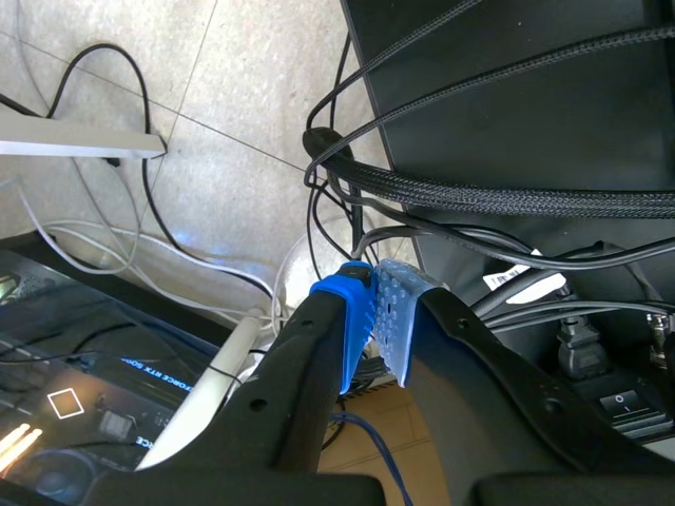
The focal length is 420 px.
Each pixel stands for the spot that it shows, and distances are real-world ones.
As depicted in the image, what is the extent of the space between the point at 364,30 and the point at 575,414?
22.7 centimetres

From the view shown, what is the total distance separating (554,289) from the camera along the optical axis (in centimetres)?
24.8

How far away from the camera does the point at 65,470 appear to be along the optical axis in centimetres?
82.7

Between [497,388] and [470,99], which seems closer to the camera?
[497,388]

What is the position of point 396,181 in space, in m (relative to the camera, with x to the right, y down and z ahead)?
(0.031, -0.045, 0.234)

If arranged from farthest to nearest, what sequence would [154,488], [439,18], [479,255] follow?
1. [479,255]
2. [439,18]
3. [154,488]

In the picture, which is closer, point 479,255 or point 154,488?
point 154,488

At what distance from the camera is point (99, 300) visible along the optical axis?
29.28 inches

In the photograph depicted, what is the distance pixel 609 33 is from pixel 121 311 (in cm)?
78.5

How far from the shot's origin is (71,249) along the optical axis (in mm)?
842

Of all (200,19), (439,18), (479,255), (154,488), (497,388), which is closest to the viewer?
(154,488)

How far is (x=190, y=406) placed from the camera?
497 mm

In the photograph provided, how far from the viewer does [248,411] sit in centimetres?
6.4

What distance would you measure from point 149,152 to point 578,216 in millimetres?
692

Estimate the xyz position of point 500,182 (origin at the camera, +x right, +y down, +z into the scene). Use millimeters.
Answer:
(95, -47, 247)

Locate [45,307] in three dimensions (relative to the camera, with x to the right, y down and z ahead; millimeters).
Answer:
(-539, 84, 749)

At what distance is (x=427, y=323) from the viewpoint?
94 mm

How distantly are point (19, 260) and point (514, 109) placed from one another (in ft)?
2.764

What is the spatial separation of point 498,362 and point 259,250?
0.757 metres

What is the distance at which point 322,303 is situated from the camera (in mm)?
100

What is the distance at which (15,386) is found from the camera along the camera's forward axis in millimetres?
774

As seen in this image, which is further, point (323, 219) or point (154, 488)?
point (323, 219)
